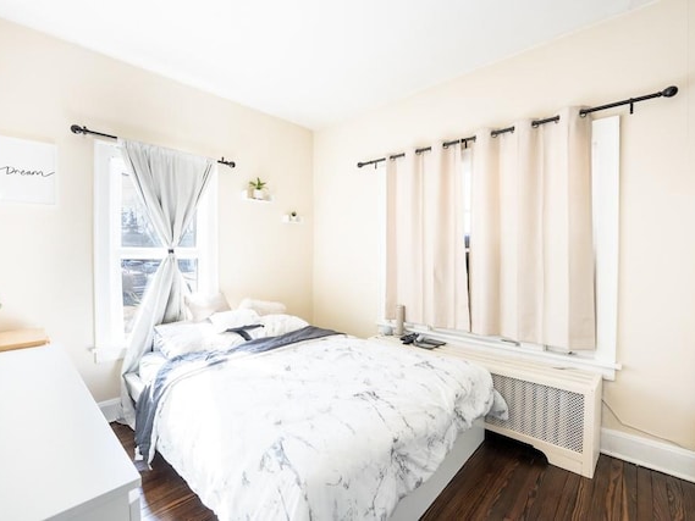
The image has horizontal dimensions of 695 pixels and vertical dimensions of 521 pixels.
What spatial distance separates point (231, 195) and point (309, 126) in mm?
1272

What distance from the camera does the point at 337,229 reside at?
12.1 ft

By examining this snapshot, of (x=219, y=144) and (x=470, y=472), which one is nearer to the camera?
(x=470, y=472)

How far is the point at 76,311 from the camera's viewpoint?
2.32 m

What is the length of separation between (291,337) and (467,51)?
2.45 m

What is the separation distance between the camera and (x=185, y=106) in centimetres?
281

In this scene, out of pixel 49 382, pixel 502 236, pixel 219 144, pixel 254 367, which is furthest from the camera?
pixel 219 144

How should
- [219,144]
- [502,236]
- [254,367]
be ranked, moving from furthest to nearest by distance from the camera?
[219,144], [502,236], [254,367]

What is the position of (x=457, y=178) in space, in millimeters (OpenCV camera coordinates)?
(874, -654, 2739)

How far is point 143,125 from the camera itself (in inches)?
102

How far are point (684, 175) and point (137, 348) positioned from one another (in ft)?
12.0

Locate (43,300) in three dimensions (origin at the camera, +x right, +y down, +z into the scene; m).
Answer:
(-2.00, 0.27, 2.18)

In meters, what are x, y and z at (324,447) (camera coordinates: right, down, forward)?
(-0.08, 0.67, 1.21)

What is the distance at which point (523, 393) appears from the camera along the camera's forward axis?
2.23 metres

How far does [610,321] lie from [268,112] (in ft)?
10.9

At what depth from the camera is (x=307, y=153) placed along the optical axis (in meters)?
3.86

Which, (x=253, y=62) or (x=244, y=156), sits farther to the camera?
(x=244, y=156)

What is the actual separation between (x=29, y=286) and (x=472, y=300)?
306 centimetres

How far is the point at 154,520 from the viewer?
5.29 ft

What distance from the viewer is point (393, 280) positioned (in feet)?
10.4

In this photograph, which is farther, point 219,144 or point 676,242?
point 219,144

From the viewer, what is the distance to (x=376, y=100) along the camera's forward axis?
126 inches

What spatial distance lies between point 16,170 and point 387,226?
2.69 m
